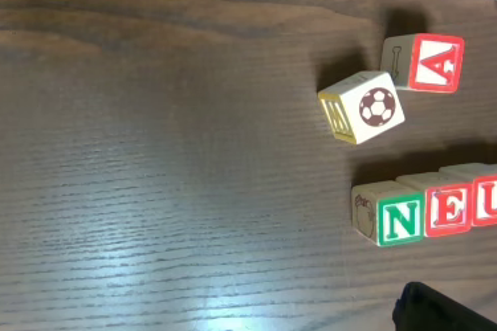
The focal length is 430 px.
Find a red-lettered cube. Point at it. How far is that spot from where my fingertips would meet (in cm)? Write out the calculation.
Where the fingertips would meet: at (185, 308), depth ≈ 9.5 cm
Red-lettered cube: at (420, 56), depth ≈ 23.0 cm
Forward = object depth − fingertip depth = 23.0 − 9.5 = 13.5 cm
Right of the fingertips ≈ 12.5 cm
Down from the fingertips ≈ -8.7 cm
Total distance = √(forward² + right² + down²) = √(13.5² + 12.5² + (-8.7)²) = 20.4 cm
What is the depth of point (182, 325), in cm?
27.3
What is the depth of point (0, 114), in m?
0.238
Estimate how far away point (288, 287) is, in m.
0.277
